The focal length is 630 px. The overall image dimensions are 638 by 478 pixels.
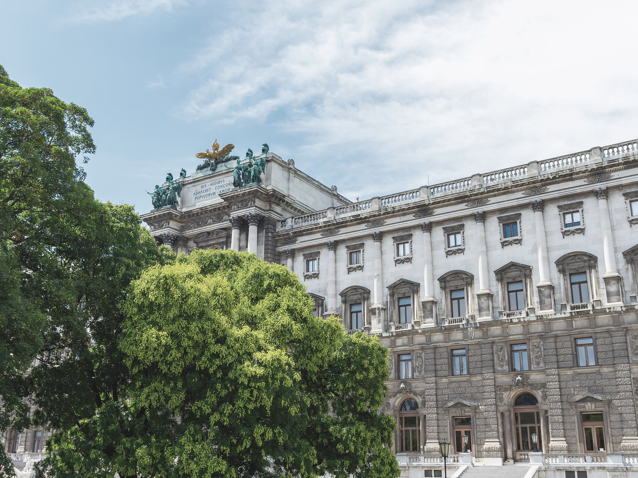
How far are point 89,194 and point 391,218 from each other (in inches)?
1088

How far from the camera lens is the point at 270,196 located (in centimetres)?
5442

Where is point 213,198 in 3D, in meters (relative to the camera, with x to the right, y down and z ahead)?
(-9.82, -3.77, 58.66)

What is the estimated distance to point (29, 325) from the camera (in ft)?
70.0

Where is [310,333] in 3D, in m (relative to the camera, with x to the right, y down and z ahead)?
(-0.39, 4.15, 27.56)

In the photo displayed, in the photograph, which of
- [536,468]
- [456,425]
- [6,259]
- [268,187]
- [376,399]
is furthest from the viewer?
[268,187]

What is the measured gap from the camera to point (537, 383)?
3898 centimetres

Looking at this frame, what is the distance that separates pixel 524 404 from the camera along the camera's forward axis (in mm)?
39406

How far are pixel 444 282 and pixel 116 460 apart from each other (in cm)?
2786

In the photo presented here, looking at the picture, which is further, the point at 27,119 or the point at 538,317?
the point at 538,317

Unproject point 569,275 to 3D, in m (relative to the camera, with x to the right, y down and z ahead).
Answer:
(15.90, 2.32, 40.45)

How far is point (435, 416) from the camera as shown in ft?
137

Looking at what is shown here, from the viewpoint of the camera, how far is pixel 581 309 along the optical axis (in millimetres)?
38765

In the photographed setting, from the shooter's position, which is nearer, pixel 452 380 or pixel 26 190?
pixel 26 190

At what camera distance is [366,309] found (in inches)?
1881

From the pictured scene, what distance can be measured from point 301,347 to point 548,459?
696 inches

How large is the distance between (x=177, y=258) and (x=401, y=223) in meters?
20.7

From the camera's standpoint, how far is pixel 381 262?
48.4 m

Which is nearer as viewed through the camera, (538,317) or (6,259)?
(6,259)

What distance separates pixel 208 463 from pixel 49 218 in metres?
11.7

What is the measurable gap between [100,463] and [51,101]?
14.3 meters

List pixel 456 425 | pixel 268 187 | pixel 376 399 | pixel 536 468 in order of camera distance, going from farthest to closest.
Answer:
pixel 268 187 → pixel 456 425 → pixel 536 468 → pixel 376 399

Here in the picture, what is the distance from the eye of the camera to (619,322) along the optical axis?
37.2m
